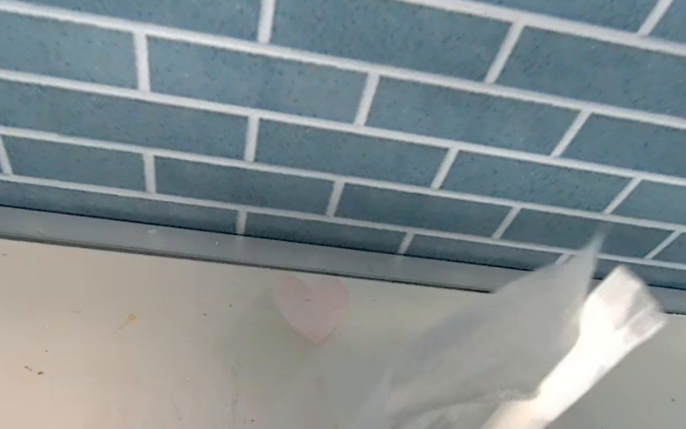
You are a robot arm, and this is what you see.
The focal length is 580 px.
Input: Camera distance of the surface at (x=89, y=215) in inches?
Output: 15.9 in
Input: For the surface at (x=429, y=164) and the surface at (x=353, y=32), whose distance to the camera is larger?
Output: the surface at (x=429, y=164)
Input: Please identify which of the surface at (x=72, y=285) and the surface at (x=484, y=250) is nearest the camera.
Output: the surface at (x=72, y=285)
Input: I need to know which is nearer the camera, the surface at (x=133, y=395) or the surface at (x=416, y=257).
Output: the surface at (x=133, y=395)
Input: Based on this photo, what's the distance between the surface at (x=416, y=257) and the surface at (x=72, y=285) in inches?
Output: 9.3 in
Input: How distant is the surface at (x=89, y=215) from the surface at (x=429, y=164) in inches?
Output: 9.3 in
